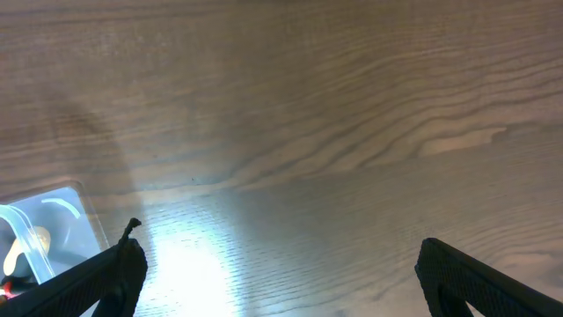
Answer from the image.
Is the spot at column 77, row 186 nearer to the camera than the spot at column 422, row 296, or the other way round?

the spot at column 77, row 186

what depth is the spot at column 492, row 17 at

around 33.1 centimetres

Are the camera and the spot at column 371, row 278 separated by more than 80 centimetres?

no

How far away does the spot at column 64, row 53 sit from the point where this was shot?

around 28.1 centimetres

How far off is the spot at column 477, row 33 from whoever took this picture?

around 33.2 centimetres

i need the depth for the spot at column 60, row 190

around 30.0 centimetres

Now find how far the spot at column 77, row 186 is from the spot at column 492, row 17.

around 50.4 centimetres

